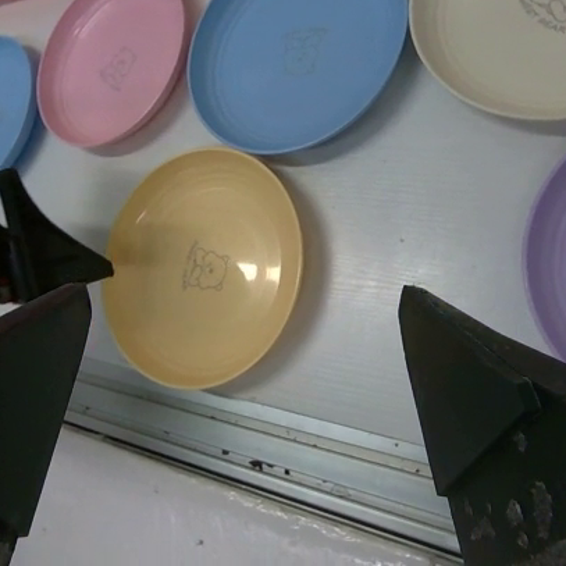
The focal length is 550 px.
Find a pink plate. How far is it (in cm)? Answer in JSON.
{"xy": [113, 57], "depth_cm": 57.8}
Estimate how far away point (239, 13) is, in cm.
50.1
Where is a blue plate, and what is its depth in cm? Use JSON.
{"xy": [298, 41], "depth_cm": 46.6}
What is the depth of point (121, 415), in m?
0.49
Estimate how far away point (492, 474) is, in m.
0.09
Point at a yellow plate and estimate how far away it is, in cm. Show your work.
Pixel: (205, 246)
Edges: (188, 389), (218, 147)
Size in the image = √((218 − 188)² + (389 − 147)²) = 244 px
Physical size ≈ 19.7 cm
Distance = focal length × physical size ÷ size in the image = 550 × 19.7 ÷ 244 = 44.4 cm
